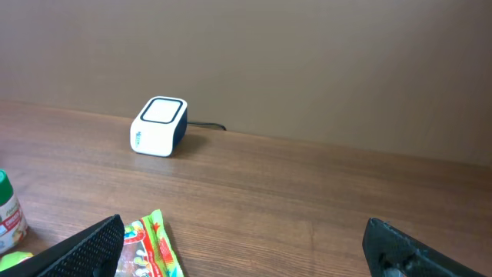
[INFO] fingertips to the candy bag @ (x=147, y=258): 212 millimeters
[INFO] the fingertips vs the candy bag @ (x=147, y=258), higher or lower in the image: higher
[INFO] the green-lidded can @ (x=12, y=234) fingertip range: 339 millimeters
